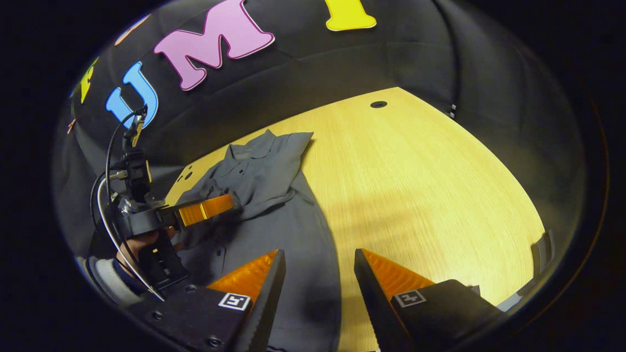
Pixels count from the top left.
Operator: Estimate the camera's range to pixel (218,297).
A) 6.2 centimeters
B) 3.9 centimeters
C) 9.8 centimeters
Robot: A
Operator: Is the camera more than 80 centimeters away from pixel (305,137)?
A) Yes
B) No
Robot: B
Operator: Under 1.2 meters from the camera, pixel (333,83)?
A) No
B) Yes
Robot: B
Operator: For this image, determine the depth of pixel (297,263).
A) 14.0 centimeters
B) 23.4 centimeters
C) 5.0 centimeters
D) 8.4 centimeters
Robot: B
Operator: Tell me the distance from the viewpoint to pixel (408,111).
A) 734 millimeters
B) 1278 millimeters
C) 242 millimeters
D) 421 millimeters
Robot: D
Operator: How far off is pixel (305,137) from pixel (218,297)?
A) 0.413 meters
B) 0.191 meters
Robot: A
